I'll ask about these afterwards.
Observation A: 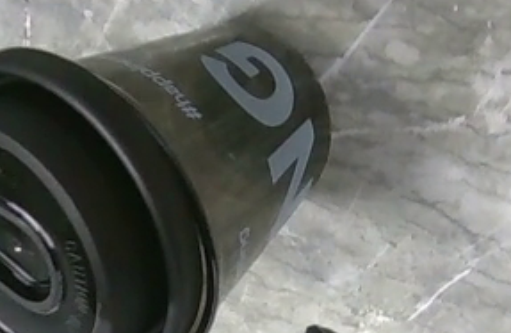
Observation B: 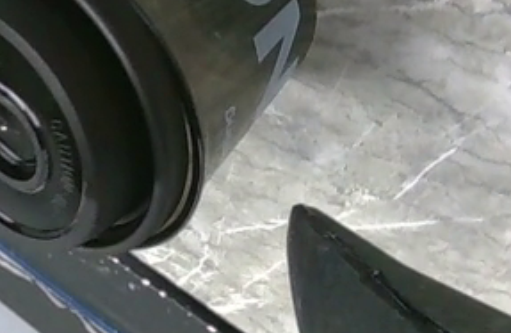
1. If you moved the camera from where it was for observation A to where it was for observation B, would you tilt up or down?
down
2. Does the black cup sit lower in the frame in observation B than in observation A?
no
